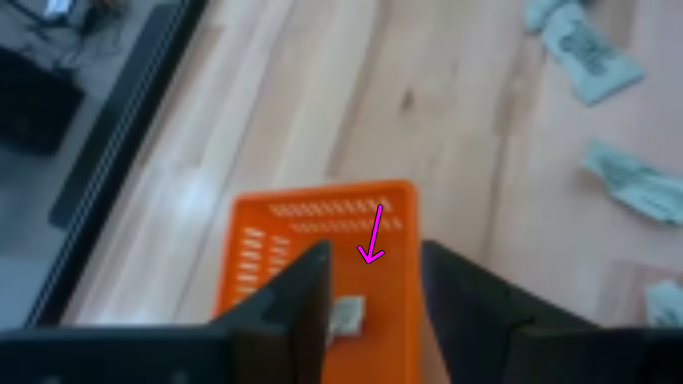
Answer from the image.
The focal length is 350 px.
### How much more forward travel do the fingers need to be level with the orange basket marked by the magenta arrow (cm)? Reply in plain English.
Roughly 10 centimetres.

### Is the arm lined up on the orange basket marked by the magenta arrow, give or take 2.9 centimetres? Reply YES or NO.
NO

